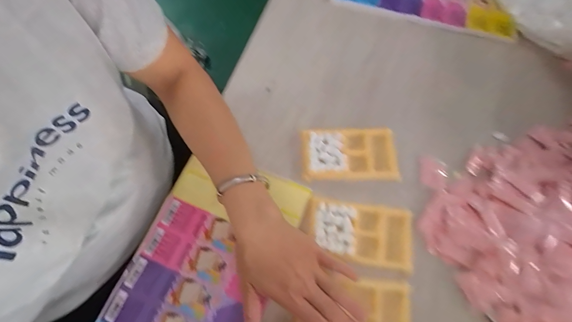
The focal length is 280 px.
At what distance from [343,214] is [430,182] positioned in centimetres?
13.8

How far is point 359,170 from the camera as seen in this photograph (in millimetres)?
403

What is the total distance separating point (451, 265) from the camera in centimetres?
36.5

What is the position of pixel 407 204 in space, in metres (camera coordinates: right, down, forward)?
(0.167, 0.059, 0.389)

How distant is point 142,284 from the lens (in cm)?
34.3

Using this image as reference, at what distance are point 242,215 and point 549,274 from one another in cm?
37.5

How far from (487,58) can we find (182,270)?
0.651m

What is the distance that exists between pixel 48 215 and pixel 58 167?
0.042 meters

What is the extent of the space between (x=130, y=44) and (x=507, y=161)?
50.5 centimetres

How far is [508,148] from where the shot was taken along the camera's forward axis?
1.389 ft

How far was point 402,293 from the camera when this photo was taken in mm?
352

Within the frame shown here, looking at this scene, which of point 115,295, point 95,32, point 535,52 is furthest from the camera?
point 535,52

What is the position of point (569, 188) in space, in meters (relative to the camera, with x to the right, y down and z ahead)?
(0.394, 0.038, 0.395)

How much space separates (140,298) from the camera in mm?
338

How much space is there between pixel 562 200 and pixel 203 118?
0.485 meters

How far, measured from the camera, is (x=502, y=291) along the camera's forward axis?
345mm

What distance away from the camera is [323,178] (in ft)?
1.306

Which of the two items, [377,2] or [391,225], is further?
[377,2]

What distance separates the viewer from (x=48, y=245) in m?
0.220

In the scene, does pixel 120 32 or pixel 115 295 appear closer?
pixel 120 32

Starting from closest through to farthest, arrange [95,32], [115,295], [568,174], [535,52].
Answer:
[95,32], [115,295], [568,174], [535,52]

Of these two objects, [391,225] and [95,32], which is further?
[391,225]

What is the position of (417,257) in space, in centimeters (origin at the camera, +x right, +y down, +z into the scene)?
(17.1, 12.5, 36.9)
